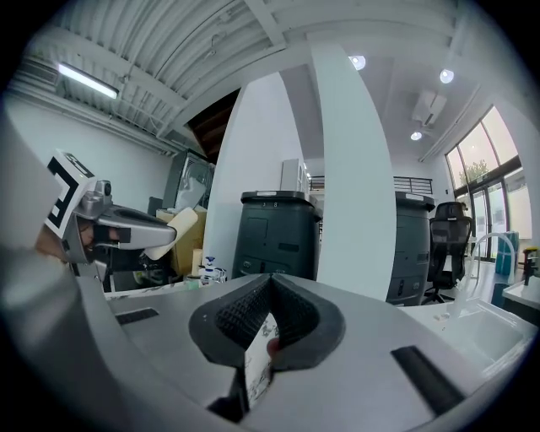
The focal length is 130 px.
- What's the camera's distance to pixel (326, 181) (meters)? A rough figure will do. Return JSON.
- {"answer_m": 0.37}
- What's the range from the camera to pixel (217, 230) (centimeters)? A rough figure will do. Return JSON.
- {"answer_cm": 94}
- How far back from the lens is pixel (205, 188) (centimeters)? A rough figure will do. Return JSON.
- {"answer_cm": 175}
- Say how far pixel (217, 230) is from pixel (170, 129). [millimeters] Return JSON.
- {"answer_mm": 2508}
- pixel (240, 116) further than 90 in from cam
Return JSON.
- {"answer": false}
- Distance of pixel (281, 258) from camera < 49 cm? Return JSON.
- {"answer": false}
